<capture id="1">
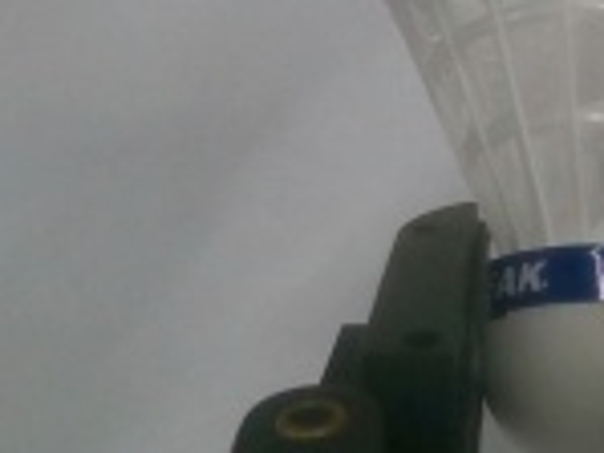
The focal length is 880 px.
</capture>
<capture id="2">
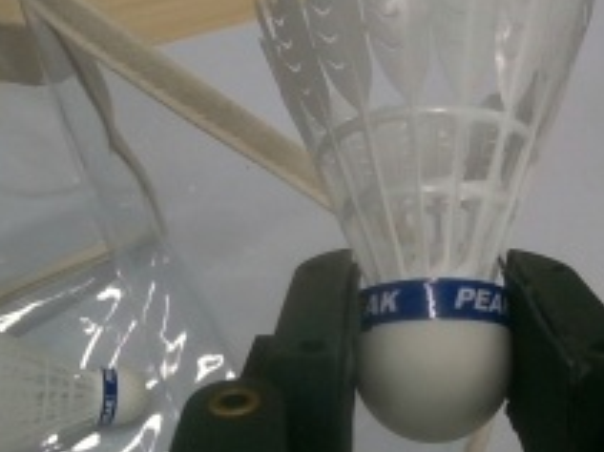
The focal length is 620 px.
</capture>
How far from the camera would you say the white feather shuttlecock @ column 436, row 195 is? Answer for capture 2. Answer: about 80 mm
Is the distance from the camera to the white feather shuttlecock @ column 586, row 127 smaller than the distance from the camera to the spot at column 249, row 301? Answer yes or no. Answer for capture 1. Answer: yes
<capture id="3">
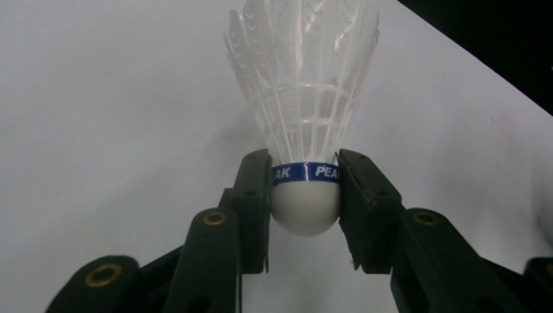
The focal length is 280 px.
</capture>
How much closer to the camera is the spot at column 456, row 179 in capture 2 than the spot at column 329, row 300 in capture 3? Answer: 56 mm
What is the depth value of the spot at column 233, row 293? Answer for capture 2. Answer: about 348 mm
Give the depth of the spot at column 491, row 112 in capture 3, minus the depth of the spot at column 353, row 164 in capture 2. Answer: 179 mm
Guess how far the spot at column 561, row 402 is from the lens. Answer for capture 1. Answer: about 81 mm
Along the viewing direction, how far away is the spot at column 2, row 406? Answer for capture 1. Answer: about 177 mm
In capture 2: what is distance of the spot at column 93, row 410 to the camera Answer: about 300 mm
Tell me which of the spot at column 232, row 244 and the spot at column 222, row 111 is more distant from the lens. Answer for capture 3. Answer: the spot at column 222, row 111
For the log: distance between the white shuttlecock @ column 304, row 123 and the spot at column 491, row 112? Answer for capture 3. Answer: about 266 mm
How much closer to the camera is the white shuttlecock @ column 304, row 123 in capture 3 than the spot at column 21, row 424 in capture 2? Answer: 217 mm
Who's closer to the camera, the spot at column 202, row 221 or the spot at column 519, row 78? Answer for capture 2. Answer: the spot at column 519, row 78
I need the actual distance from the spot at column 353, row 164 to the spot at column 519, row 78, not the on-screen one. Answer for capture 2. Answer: about 25 mm
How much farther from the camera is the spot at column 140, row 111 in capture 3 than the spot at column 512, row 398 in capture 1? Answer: 64 mm
